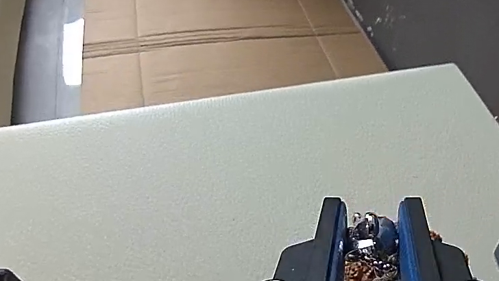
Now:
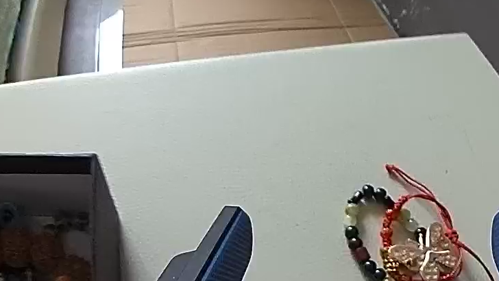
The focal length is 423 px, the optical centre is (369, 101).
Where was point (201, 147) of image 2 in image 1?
[144, 225]
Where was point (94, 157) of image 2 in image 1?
[6, 272]
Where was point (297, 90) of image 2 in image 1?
[257, 145]
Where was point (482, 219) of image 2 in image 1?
out of view
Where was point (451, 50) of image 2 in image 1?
[436, 83]
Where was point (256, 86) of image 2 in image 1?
[207, 142]
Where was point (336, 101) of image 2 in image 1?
[305, 158]
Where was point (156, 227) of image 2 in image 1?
out of view
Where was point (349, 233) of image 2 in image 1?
out of view
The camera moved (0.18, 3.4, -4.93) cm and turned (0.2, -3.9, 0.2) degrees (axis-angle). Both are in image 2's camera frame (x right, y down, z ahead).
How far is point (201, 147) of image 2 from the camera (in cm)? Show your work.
In image 1: (144, 225)
Lens distortion: too large to triangulate
Depth ≈ 23.3 cm
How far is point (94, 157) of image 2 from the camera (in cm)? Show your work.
In image 1: (6, 272)
Lens distortion: too large to triangulate
Depth ≈ 14.7 cm
